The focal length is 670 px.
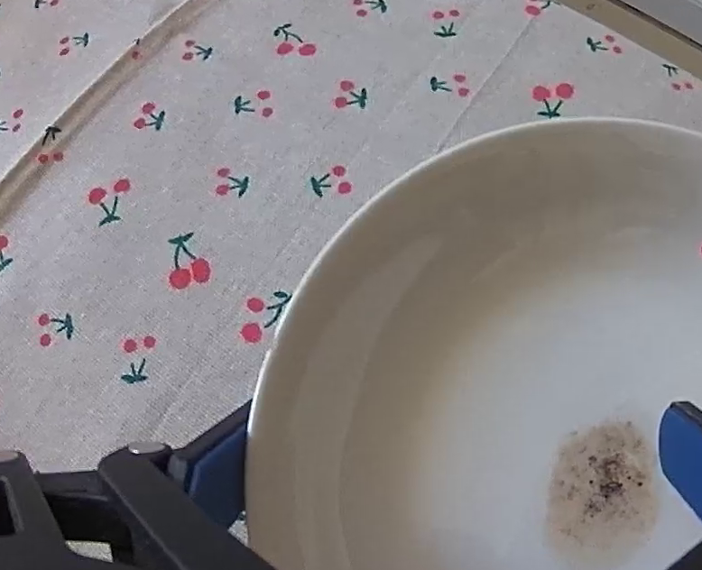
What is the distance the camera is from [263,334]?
0.179 metres

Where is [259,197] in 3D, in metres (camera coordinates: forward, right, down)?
(0.196, -0.027, -0.025)

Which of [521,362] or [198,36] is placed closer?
[521,362]

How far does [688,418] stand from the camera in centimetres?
12.1

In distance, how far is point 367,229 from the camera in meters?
0.148

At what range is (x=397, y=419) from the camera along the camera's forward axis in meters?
0.151

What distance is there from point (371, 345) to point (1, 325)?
115mm

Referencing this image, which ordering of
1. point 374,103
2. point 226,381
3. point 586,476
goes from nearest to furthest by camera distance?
point 586,476, point 226,381, point 374,103

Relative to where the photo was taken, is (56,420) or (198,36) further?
(198,36)

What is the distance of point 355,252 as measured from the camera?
0.482 ft

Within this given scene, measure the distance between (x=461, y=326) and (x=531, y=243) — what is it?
28mm

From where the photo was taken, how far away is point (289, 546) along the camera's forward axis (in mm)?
127

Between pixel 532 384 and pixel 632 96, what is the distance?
0.114m

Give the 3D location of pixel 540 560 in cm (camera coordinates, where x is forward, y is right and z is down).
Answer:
(14.4, 4.2, 6.5)

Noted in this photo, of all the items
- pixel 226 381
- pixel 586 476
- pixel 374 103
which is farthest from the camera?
pixel 374 103

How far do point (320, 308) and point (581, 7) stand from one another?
34.87 inches

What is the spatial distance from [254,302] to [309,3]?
0.380 ft

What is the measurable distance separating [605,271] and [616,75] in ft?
0.291

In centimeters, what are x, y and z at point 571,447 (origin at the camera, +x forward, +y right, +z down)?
(15.5, 5.3, 4.1)

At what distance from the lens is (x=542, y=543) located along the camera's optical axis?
0.478 ft

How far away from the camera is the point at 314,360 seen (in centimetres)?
14.1

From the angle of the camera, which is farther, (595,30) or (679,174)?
(595,30)

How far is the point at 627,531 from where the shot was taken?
14.7 cm
